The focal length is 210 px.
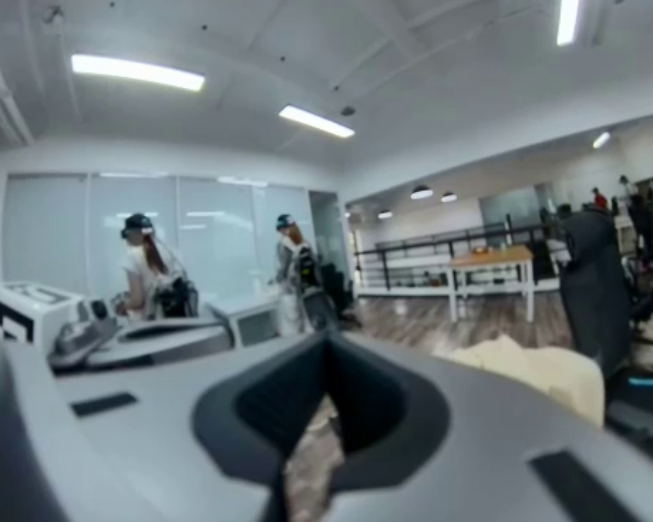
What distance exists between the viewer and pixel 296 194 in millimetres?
3964

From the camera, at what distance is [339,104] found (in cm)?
316.5

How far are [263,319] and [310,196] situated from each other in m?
2.680

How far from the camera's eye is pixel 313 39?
6.410ft

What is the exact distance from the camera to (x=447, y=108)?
2.998 metres

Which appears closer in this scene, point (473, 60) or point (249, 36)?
point (249, 36)

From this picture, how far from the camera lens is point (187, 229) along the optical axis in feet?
8.614

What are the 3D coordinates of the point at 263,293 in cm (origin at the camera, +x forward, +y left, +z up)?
(282.0, 83.4, -44.9)

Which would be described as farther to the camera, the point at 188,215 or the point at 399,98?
the point at 399,98

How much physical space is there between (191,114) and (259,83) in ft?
4.091

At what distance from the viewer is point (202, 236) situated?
2768mm

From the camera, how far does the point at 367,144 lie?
4314mm

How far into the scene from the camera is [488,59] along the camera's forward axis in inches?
83.85

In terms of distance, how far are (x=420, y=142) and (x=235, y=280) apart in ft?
13.469

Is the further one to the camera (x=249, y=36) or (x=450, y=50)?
(x=450, y=50)

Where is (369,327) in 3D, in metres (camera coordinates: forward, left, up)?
(3.055, -0.612, -0.974)

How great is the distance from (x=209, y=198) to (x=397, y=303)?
143.42 inches
